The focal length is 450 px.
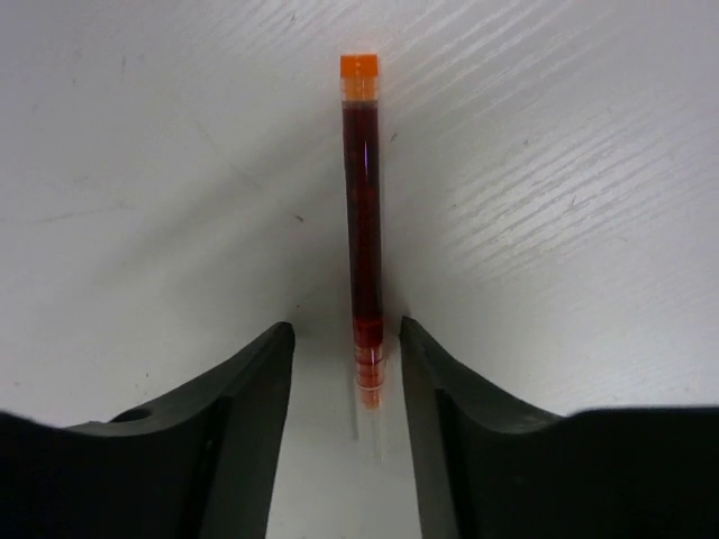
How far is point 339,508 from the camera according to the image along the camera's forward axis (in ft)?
0.64

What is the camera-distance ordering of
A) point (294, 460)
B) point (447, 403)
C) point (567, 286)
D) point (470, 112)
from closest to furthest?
1. point (447, 403)
2. point (470, 112)
3. point (567, 286)
4. point (294, 460)

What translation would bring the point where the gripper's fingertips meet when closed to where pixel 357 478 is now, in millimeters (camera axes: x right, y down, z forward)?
(4, 67, 35)

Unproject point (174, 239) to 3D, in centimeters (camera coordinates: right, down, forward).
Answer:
(-5.8, -1.0, 13.7)

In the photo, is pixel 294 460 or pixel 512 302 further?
pixel 294 460

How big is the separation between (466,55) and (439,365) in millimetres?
75

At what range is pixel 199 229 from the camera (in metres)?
0.14

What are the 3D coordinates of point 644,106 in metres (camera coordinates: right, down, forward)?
(0.071, -0.042, 0.111)

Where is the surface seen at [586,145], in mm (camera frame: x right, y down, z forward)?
(60, -34, 116)

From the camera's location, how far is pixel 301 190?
5.00 inches

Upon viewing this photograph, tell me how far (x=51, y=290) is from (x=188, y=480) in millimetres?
123

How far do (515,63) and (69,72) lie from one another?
115 millimetres

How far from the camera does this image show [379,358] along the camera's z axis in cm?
14.8

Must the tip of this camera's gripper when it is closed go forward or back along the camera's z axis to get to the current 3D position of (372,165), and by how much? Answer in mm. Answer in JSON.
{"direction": "back", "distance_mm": 30}

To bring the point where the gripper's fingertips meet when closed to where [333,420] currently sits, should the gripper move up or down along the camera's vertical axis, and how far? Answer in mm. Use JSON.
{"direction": "down", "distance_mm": 37}

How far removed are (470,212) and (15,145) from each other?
0.13 metres

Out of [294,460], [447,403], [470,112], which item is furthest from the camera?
[294,460]

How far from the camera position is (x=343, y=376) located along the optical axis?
6.24 inches

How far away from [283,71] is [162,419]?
8.7cm

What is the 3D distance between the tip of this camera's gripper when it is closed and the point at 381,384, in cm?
2.5

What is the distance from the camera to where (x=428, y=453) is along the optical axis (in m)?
0.08

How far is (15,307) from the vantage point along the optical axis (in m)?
0.15

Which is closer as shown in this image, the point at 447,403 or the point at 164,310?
the point at 447,403

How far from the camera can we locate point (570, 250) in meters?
0.13

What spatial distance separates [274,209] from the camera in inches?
5.13

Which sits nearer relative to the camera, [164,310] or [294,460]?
[164,310]
